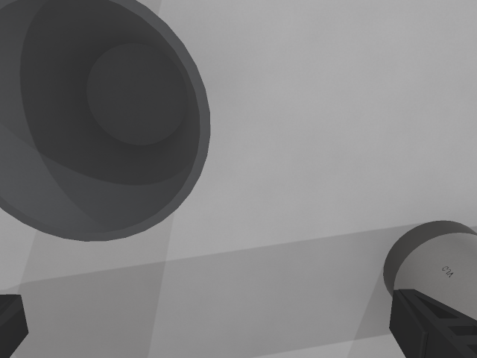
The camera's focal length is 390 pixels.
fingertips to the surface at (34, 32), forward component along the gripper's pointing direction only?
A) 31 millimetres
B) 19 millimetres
A
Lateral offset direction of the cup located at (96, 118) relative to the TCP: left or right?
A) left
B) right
A
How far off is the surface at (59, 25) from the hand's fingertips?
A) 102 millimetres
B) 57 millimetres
A
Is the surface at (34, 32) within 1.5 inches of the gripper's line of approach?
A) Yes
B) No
B
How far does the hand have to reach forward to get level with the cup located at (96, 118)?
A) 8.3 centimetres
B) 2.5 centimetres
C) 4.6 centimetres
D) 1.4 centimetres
A
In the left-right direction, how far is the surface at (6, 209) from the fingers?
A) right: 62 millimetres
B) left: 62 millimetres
B
